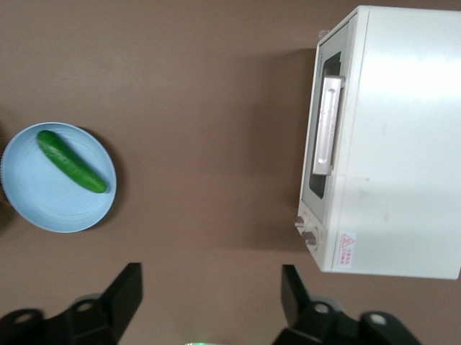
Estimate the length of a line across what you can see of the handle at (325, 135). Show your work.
Actual size ≈ 13.2 cm
Edges: (320, 174), (334, 76)
Size in pixels = √((334 - 320)² + (174 - 76)²) = 99 px
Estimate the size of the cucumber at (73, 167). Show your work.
Actual size ≈ 15.9 cm
Edges: (39, 132), (99, 193)
Size in pixels = √((99 - 39)² + (193 - 132)²) = 86 px
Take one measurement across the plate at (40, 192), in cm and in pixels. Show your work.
Actual size ≈ 22.5 cm
Edges: (16, 135), (100, 219)
Size in pixels = √((100 - 16)² + (219 - 135)²) = 119 px
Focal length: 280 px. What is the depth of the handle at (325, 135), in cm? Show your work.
Depth = focal length · actual size / size in pixels = 280 · 13.2 / 99 = 37.3 cm
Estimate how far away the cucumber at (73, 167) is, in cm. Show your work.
Depth = focal length · actual size / size in pixels = 280 · 15.9 / 86 = 51.8 cm
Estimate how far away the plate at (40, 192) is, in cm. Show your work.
Depth = focal length · actual size / size in pixels = 280 · 22.5 / 119 = 52.9 cm
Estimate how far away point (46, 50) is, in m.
0.527
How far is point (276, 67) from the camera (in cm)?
54.1
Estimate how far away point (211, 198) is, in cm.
58.9
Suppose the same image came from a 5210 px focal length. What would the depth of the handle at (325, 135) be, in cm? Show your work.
Depth = focal length · actual size / size in pixels = 5210 · 13.2 / 99 = 694.7 cm
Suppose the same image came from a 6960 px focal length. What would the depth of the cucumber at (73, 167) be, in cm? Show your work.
Depth = focal length · actual size / size in pixels = 6960 · 15.9 / 86 = 1286.8 cm
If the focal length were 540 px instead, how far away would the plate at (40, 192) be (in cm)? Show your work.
Depth = focal length · actual size / size in pixels = 540 · 22.5 / 119 = 102.1 cm
